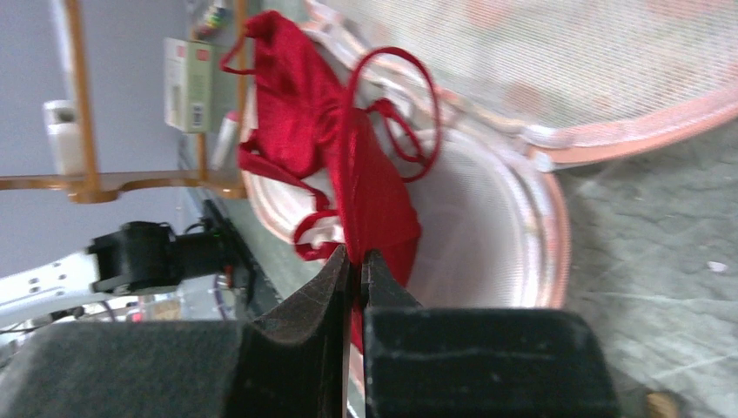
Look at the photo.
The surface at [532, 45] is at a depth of 17.2 centimeters.
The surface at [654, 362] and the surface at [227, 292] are 51.8 centimeters apart.
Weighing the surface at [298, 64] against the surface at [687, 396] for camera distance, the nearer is the surface at [687, 396].
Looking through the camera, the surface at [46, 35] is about 53.7 centimeters away.
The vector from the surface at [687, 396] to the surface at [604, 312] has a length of 3.8 centimeters.
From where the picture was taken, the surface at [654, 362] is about 14.7 centimeters away.
